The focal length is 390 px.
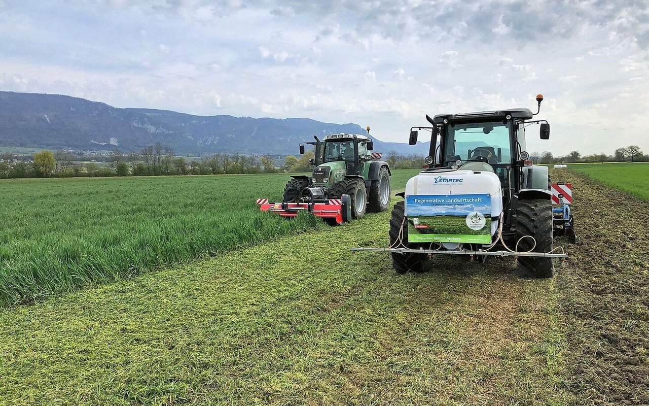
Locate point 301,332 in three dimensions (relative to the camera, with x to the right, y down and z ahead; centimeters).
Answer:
(-24, 132, 398)

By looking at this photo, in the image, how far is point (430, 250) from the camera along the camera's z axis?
4.94 metres

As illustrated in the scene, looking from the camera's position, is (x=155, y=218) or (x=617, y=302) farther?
(x=155, y=218)

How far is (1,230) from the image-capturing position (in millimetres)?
10133

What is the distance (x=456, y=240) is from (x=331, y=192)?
609 centimetres

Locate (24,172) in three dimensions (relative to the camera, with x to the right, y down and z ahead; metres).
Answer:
(-36.17, -3.63, 46.72)

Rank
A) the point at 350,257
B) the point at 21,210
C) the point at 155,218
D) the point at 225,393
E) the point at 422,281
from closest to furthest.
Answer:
the point at 225,393, the point at 422,281, the point at 350,257, the point at 155,218, the point at 21,210

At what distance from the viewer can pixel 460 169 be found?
5566 millimetres

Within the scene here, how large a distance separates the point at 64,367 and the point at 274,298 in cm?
226

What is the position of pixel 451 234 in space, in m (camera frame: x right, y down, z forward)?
(1.58, 0.40, 4.84)

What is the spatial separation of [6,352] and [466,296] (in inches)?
195

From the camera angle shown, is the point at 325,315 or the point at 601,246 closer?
the point at 325,315

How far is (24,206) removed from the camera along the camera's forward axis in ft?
55.2

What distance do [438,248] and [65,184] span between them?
38935mm

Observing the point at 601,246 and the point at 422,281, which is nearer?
the point at 422,281

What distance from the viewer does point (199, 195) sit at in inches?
778

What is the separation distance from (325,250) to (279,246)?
1107mm

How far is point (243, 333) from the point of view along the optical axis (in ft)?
13.0

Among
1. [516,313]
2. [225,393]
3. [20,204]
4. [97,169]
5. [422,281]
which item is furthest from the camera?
[97,169]

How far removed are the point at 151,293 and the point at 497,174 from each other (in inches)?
210

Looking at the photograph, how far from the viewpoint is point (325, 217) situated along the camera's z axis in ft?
33.2

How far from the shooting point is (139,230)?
26.9 feet

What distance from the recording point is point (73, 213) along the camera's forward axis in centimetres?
1330
